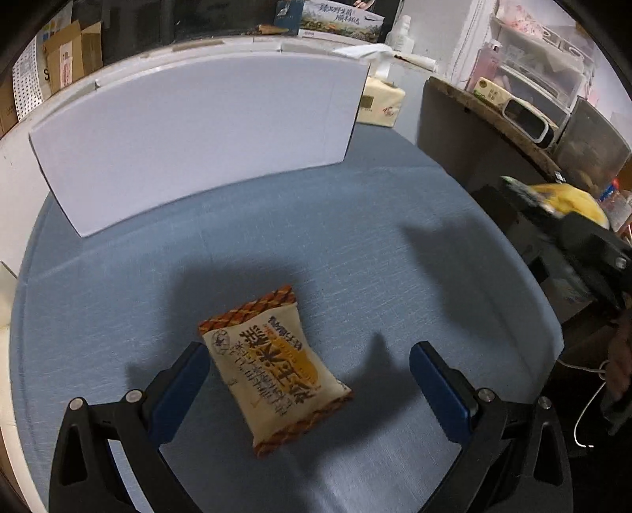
Q: Give me the range from the camera to the cracker packet at (273, 367).
(1) 11 centimetres
(2) 8 centimetres
A: (1) 11 centimetres
Q: Range to the surface at (202, 457)?
(1) 4 centimetres
(2) 9 centimetres
(3) 2 centimetres
A: (2) 9 centimetres
Q: which is nearer, the surface at (179, 330) or the surface at (105, 223)
(1) the surface at (179, 330)
(2) the surface at (105, 223)
A: (1) the surface at (179, 330)
Q: Estimate the true distance between the surface at (179, 330) and the cracker packet at (273, 367).
(1) 4 centimetres
(2) 7 centimetres
(3) 12 centimetres
A: (2) 7 centimetres
